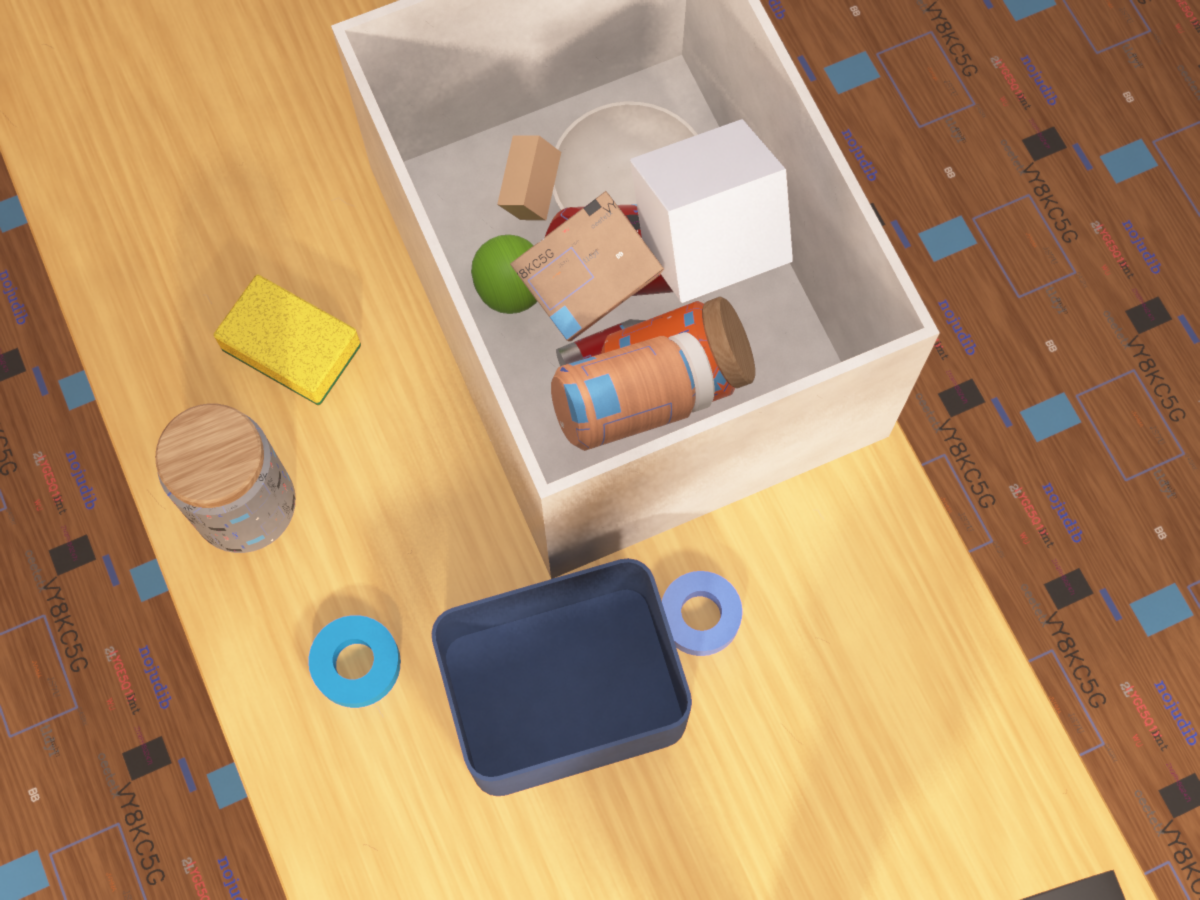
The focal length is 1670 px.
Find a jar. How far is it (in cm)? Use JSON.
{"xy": [631, 390], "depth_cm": 118.4}
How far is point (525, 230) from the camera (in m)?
1.43
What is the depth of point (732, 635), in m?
1.30
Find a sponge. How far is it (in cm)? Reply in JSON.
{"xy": [287, 339], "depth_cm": 136.1}
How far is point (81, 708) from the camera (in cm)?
224.0
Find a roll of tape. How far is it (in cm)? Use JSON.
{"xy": [719, 596], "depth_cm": 130.6}
